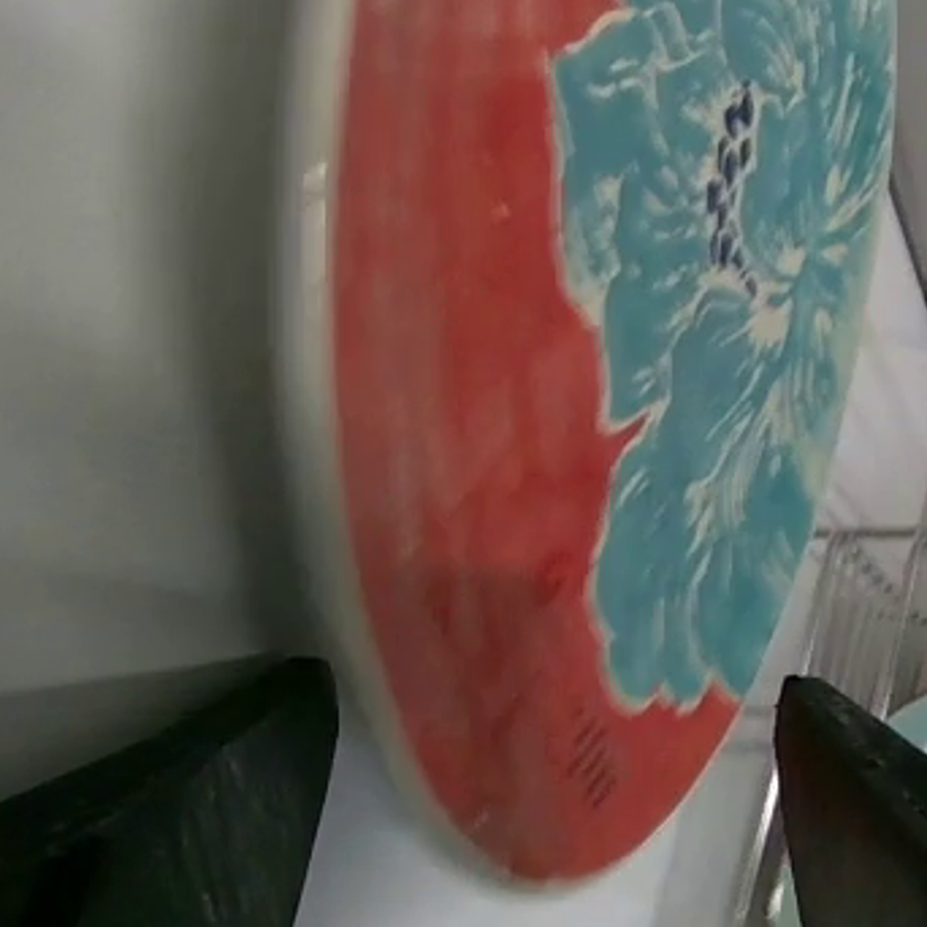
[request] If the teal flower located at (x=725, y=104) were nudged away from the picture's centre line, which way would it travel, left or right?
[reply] right
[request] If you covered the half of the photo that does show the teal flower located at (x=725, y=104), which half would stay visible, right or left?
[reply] left
